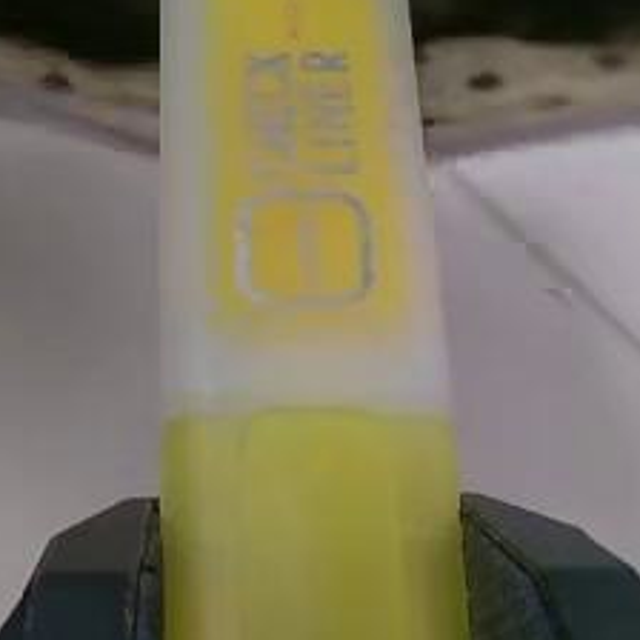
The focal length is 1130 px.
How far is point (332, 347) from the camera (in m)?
0.096
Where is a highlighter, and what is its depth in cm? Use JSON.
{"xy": [298, 355], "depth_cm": 9.5}
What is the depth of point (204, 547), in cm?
9.0
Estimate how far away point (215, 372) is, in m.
0.095
